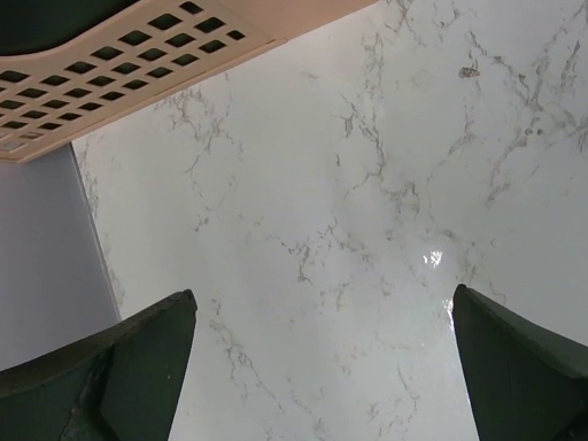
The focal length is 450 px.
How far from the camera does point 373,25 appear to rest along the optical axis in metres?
0.26

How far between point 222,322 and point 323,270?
3.40 inches

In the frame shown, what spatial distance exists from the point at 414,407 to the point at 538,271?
0.11 m

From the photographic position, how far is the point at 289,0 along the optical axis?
24.0 cm

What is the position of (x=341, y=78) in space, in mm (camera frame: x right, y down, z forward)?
(29, -85, 272)

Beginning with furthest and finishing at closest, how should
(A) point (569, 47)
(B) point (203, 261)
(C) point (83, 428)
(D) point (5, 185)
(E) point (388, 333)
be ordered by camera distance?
(D) point (5, 185) → (B) point (203, 261) → (E) point (388, 333) → (A) point (569, 47) → (C) point (83, 428)

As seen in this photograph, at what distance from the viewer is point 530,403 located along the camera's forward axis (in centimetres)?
8.8

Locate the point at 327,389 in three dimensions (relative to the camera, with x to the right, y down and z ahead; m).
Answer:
(0.022, 0.110, 0.286)

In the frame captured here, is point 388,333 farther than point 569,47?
Yes

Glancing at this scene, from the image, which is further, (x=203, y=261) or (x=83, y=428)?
(x=203, y=261)

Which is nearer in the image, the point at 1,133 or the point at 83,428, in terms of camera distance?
the point at 83,428

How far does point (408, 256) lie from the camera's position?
260 millimetres

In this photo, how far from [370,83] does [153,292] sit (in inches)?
8.46

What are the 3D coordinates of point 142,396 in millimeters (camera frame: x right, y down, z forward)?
(-36, 42, 108)

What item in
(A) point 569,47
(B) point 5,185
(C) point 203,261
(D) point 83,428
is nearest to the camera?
(D) point 83,428

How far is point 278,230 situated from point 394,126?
3.84 inches

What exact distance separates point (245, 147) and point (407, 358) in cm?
16.9

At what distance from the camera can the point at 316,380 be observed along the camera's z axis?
0.29 metres

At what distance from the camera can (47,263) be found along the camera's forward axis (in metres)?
0.38

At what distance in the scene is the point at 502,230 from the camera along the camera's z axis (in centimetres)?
23.8

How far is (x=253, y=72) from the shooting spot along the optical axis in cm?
29.6

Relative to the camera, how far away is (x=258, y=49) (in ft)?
0.94

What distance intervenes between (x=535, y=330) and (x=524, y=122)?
0.545 ft
